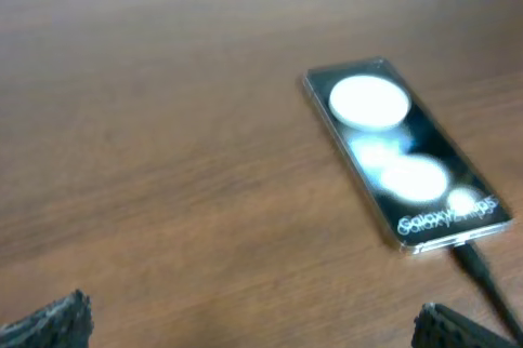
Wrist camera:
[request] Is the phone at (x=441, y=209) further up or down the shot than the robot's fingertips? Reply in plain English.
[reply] The phone at (x=441, y=209) is further up in the shot.
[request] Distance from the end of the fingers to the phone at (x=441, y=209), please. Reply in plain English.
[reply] The distance from the fingertips to the phone at (x=441, y=209) is 0.153 m.
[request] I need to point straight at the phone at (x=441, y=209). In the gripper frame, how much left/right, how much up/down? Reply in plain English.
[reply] In gripper coordinates, pointing the fingers straight at the phone at (x=441, y=209) calls for a shift of 0.105 m right and 0.024 m down.
